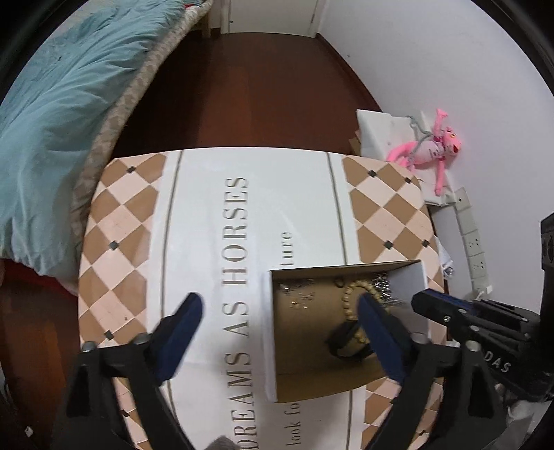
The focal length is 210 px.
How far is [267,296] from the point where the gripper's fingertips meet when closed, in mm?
40

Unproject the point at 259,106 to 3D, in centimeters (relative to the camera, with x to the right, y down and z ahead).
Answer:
(-10.0, -65.8, 93.7)

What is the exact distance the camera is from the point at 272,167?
0.289 m

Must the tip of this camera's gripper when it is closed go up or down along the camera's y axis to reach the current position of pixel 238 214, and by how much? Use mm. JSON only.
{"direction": "up", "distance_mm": 61}

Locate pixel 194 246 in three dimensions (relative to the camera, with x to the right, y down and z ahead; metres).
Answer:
(-0.100, 0.013, 0.239)

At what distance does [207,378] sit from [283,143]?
896mm

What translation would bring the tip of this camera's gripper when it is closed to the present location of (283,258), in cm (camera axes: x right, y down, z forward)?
(0.5, -0.7, 12.0)

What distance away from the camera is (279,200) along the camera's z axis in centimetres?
27.4

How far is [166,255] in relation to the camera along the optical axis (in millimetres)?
230

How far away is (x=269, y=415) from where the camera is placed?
0.608 feet

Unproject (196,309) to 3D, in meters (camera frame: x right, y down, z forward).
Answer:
(-0.043, 0.039, 0.101)

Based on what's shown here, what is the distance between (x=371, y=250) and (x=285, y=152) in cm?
18.8

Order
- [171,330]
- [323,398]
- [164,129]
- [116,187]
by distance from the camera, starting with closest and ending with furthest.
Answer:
[171,330] → [323,398] → [116,187] → [164,129]

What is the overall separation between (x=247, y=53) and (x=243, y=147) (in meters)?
1.501

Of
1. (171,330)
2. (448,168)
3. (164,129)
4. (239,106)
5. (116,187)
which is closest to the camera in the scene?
(171,330)

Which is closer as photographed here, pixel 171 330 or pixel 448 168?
pixel 171 330

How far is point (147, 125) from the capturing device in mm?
812

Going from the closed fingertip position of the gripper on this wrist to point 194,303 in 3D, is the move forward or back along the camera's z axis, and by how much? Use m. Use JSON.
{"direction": "back", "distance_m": 0.030}

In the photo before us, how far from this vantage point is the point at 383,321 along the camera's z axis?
83 millimetres

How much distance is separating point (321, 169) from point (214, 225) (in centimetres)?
17.3

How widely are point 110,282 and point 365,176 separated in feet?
1.316

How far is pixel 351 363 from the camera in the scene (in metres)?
0.215

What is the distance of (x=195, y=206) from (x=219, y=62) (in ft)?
4.743

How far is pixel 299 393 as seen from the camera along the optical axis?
0.153 meters

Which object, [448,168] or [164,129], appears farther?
[164,129]

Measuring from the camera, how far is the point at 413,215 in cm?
30.4

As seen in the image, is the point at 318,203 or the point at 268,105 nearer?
the point at 318,203
